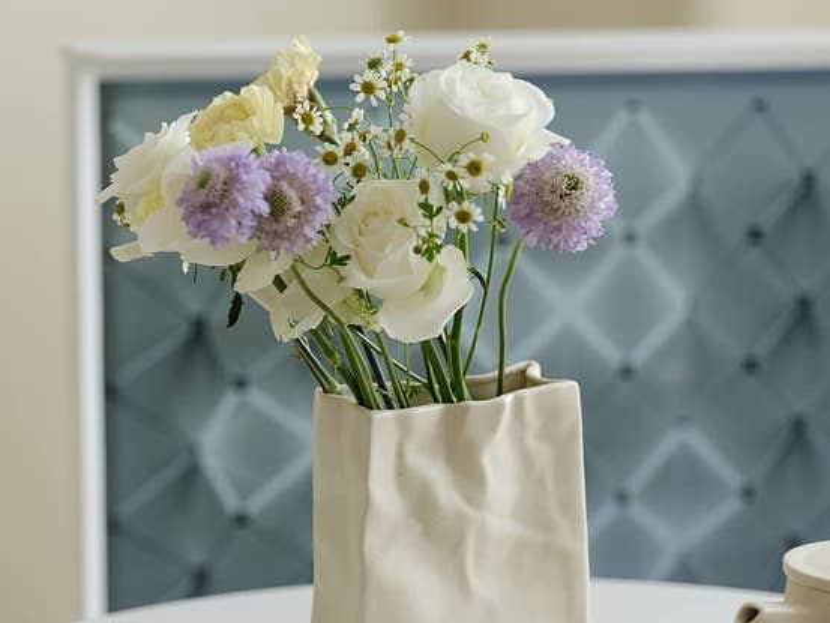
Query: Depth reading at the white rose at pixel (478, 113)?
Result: about 1.20 meters
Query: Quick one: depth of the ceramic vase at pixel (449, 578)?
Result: about 1.28 meters
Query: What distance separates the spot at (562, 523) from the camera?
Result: about 1.32 meters
